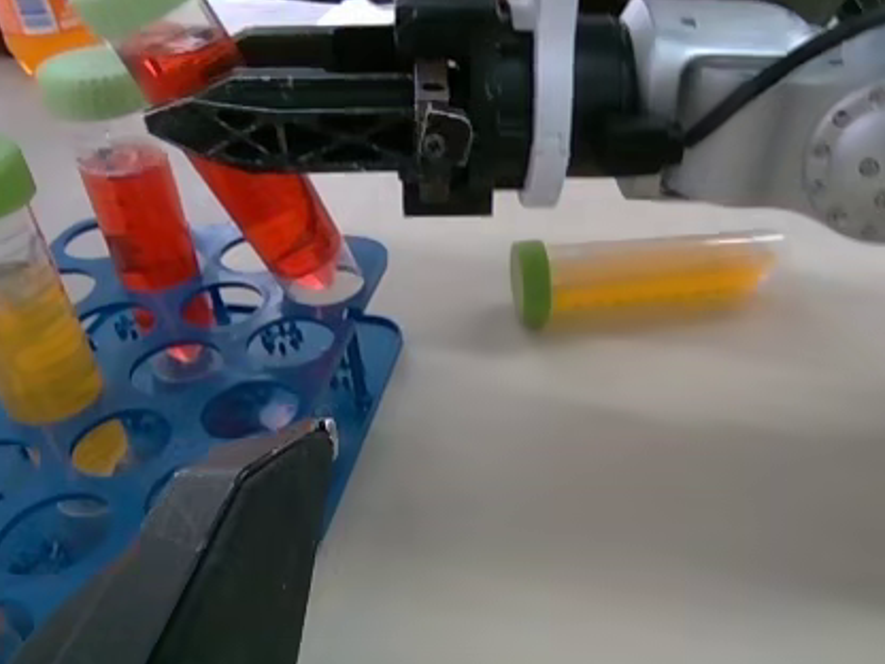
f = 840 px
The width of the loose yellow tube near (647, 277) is 1.4 inches.
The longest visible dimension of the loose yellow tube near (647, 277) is 4.4 inches.
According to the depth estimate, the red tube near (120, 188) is 11.2 inches from the camera.
